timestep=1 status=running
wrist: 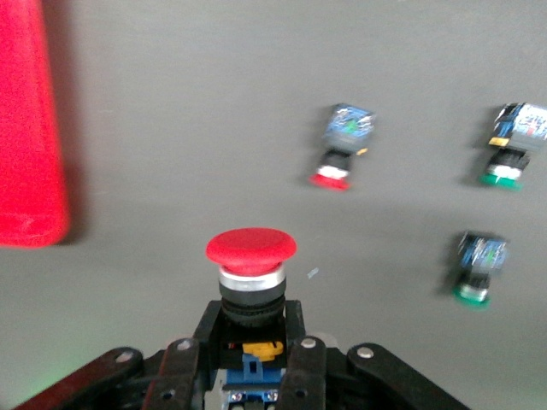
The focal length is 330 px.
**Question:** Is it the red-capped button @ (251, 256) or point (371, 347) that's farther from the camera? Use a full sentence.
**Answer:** In this photo, of the red-capped button @ (251, 256) and point (371, 347), the more distant one is the red-capped button @ (251, 256).

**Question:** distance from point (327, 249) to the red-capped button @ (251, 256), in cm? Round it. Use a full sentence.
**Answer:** The distance of point (327, 249) from the red-capped button @ (251, 256) is about 25 cm.

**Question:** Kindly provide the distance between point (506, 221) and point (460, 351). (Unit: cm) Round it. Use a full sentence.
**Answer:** The real-world distance between point (506, 221) and point (460, 351) is approximately 18 cm.

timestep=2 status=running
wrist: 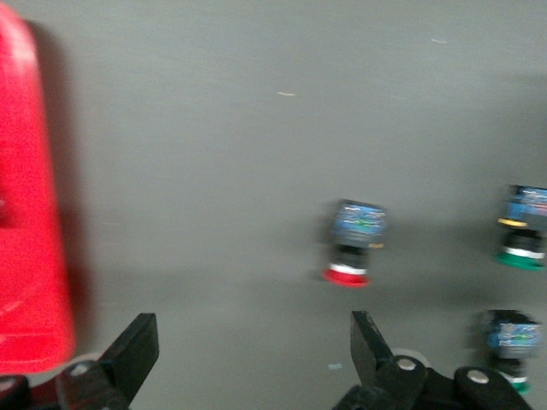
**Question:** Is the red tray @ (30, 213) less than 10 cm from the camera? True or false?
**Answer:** false

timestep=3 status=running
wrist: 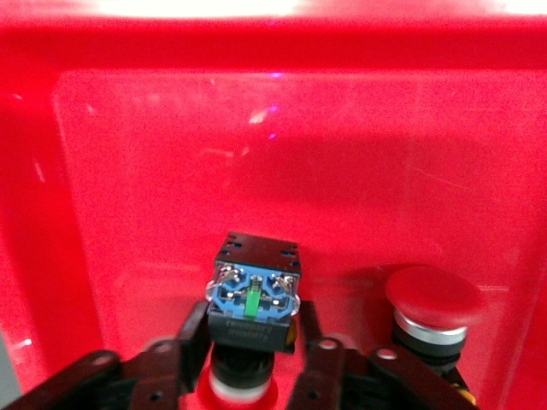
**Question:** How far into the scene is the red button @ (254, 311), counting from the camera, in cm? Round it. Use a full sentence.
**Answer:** The red button @ (254, 311) has a depth from the camera of 13 cm.

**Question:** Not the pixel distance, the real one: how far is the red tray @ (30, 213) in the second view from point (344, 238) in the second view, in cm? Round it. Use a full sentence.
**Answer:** The straight-line distance between the red tray @ (30, 213) in the second view and point (344, 238) in the second view is 30 cm.

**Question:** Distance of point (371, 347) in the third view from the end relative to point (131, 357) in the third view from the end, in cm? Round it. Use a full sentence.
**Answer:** Measured point to point, point (131, 357) in the third view from the end and point (371, 347) in the third view from the end are 8 cm apart.

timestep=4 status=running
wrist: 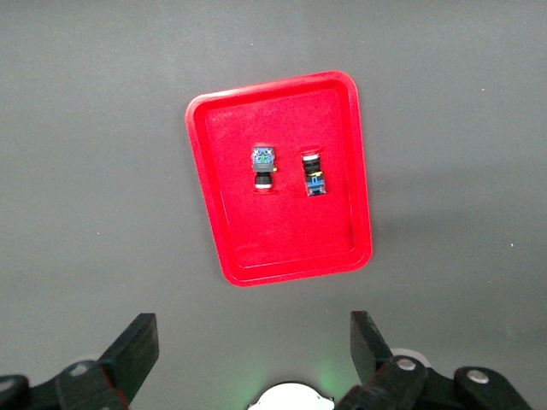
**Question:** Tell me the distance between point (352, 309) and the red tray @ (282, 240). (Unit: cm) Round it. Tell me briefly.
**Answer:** From point (352, 309) to the red tray @ (282, 240) it is 20 cm.

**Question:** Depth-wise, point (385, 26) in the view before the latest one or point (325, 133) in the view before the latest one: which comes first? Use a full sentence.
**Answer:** Depth-wise, of point (385, 26) in the view before the latest one and point (325, 133) in the view before the latest one, the nearer is point (385, 26) in the view before the latest one.

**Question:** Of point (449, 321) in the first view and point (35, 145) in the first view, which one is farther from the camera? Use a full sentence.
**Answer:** For point (35, 145) in the first view versus point (449, 321) in the first view, the deeper object is point (449, 321) in the first view.

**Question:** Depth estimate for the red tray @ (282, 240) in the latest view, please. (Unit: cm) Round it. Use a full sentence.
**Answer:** From where the picture was taken, the red tray @ (282, 240) in the latest view is about 60 cm away.

